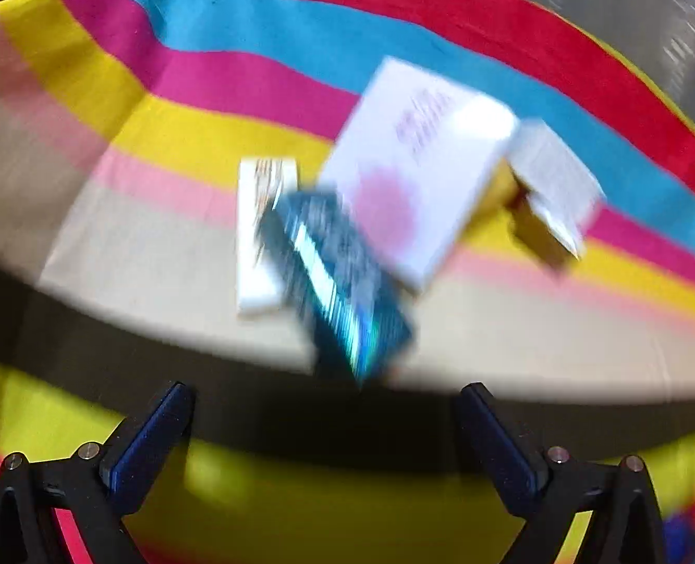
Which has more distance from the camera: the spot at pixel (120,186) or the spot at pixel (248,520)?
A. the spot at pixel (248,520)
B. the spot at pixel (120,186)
B. the spot at pixel (120,186)
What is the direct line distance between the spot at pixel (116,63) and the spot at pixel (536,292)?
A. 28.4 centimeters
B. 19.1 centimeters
A. 28.4 centimeters
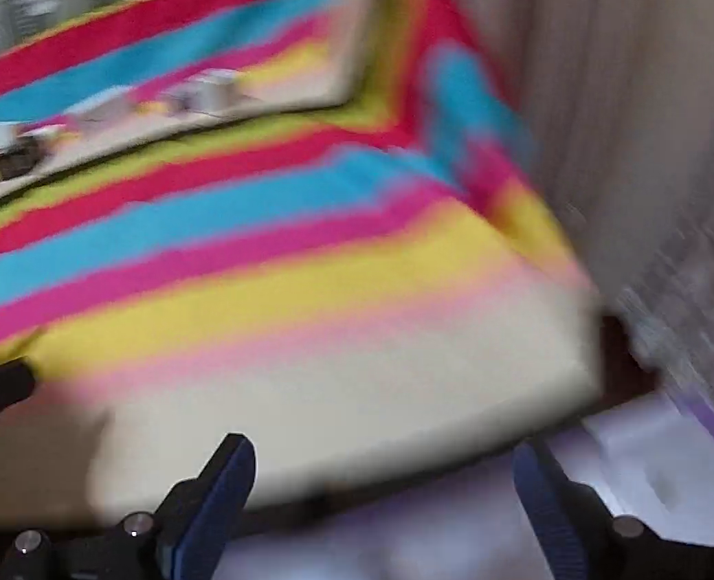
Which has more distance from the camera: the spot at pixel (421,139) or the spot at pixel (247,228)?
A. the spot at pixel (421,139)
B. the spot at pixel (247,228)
A. the spot at pixel (421,139)
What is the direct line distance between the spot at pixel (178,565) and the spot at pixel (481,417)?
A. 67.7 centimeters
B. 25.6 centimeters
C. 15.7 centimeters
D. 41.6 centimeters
C. 15.7 centimeters
